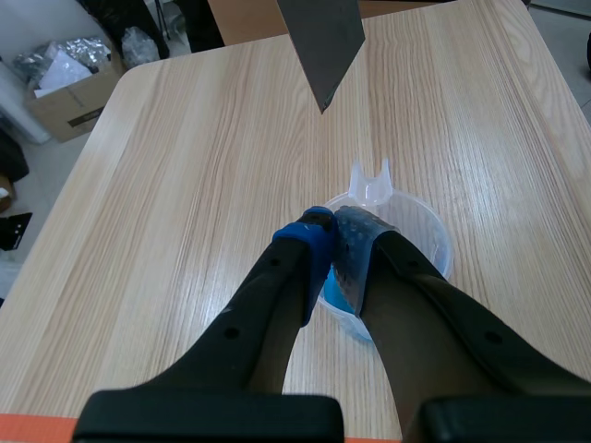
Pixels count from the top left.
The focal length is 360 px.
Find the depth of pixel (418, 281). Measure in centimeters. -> roughly 8 cm
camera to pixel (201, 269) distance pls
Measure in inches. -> roughly 14 in
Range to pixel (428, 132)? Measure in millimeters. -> roughly 383 mm
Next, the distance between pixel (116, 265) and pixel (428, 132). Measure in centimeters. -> roughly 36 cm
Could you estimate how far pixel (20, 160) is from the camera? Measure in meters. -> roughly 1.70 m
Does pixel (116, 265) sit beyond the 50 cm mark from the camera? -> no
